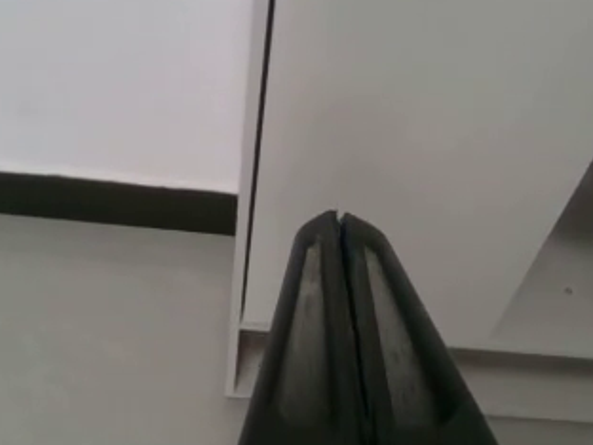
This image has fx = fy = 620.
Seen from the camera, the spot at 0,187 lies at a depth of 659 millimetres.
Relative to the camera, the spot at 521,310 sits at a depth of 548 millimetres.
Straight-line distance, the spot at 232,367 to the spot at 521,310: 262 millimetres.
